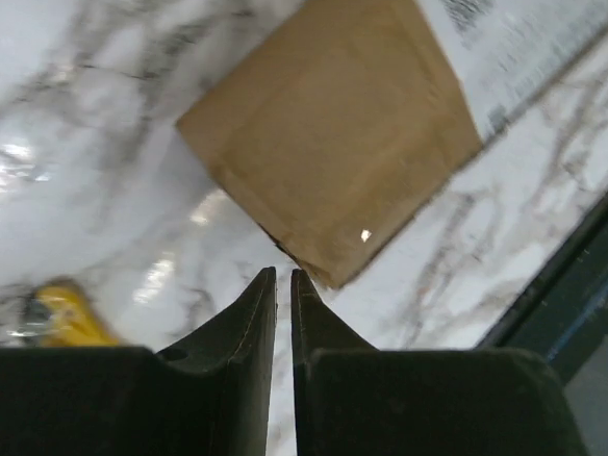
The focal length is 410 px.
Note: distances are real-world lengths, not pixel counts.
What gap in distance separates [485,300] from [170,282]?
237 millimetres

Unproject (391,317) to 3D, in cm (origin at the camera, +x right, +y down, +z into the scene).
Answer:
(6.0, 6.1, 28.1)

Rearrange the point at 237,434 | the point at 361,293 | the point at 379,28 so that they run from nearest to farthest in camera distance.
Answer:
1. the point at 237,434
2. the point at 379,28
3. the point at 361,293

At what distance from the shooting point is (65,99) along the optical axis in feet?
0.528

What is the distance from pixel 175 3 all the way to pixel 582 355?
46.3 cm

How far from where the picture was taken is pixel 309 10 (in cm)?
12.9

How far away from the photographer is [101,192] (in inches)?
7.04

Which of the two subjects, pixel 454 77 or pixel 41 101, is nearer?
pixel 454 77

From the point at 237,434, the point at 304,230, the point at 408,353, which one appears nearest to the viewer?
the point at 408,353

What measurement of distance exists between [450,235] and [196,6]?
0.666 feet

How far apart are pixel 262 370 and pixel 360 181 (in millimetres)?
69

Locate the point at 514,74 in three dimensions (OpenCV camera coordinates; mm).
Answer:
(78, -57, 150)

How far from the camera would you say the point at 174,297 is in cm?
21.1

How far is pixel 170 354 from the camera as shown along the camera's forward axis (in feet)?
0.244

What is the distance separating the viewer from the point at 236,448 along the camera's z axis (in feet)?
0.244

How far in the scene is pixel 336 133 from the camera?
13.3 centimetres

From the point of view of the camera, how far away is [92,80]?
6.39 inches

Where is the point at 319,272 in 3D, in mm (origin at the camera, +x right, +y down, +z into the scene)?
(6, 16, 150)

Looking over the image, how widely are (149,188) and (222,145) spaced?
7.4 centimetres

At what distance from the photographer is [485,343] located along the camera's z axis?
0.338 m

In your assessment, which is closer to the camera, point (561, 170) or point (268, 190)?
point (268, 190)
